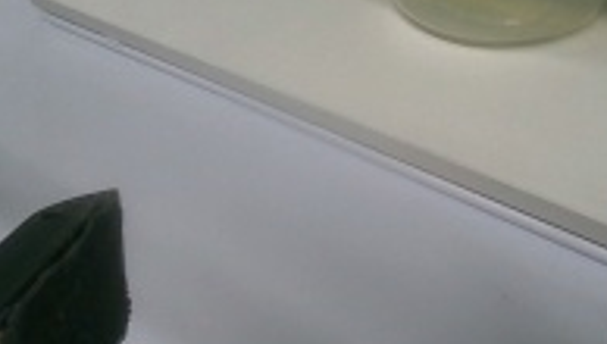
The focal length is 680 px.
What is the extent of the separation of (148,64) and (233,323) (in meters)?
0.13

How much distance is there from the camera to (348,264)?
193mm

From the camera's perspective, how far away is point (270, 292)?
192mm

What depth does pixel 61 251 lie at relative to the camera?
3.00 inches

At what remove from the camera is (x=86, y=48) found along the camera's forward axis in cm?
28.9

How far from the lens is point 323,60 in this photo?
233mm

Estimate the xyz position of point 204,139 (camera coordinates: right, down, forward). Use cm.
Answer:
(-3.4, -1.1, 23.9)

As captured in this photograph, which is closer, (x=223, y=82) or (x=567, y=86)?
(x=567, y=86)

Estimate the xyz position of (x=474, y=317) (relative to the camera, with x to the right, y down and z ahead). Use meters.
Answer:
(0.044, 0.038, 0.175)

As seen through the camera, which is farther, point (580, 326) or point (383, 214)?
point (383, 214)

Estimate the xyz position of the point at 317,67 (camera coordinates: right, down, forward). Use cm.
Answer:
(0.5, -3.5, 23.2)

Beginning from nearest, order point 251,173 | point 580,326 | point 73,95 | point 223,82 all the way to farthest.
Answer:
point 580,326 → point 251,173 → point 223,82 → point 73,95

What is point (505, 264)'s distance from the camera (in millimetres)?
184

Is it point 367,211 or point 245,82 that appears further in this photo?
point 245,82

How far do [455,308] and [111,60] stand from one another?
0.18 metres

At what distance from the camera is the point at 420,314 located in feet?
0.59

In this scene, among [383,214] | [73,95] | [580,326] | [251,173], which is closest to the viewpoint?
[580,326]

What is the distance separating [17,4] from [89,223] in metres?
0.28

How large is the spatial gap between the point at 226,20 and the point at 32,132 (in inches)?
3.34

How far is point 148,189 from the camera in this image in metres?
0.23

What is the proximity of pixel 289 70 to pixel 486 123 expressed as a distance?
0.07 m

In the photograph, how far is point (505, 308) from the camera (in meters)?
0.17

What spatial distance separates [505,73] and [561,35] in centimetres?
2.3
